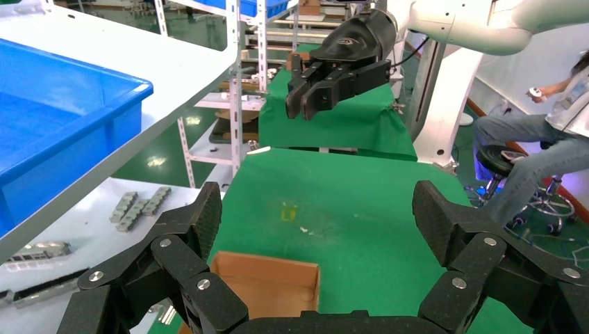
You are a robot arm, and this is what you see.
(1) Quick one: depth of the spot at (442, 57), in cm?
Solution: 165.4
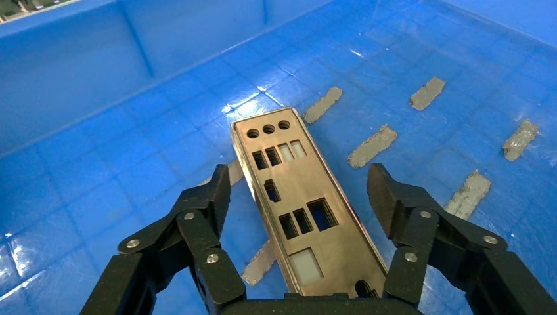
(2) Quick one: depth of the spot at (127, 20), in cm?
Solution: 18.2
